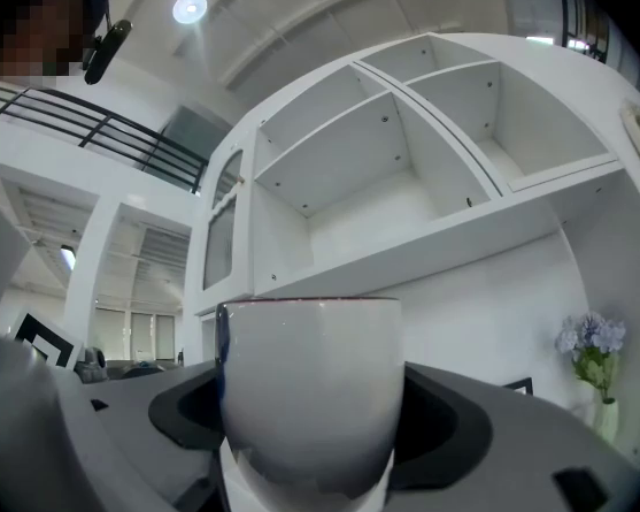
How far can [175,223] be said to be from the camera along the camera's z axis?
4.717 ft

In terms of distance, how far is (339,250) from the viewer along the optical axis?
531 millimetres

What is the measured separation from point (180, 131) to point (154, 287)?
10.659ft

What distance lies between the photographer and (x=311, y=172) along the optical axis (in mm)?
457

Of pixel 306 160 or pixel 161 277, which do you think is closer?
pixel 306 160

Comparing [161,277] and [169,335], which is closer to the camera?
[161,277]

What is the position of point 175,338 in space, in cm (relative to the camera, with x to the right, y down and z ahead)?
(-504.9, 280.0, 452.8)

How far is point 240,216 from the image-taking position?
0.40 meters

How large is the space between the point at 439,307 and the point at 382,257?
0.821 ft

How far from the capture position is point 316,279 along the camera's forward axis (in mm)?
274

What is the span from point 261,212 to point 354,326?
0.42 meters

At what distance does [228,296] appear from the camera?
341 millimetres

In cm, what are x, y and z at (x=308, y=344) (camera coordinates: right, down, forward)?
(-0.4, 3.1, 5.5)

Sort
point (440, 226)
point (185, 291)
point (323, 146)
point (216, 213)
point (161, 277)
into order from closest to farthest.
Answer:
point (440, 226)
point (323, 146)
point (216, 213)
point (185, 291)
point (161, 277)

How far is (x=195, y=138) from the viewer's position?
2628 millimetres

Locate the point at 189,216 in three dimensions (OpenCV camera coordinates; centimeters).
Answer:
(-139.4, -44.3, 157.8)

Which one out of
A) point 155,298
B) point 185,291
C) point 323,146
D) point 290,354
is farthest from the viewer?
point 155,298

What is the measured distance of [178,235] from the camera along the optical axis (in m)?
1.59

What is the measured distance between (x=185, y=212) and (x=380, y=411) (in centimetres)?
216.6

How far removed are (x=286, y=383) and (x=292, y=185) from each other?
510 mm

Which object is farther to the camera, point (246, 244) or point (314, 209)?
point (314, 209)

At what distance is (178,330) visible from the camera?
15.293ft

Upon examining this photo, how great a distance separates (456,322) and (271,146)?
807mm
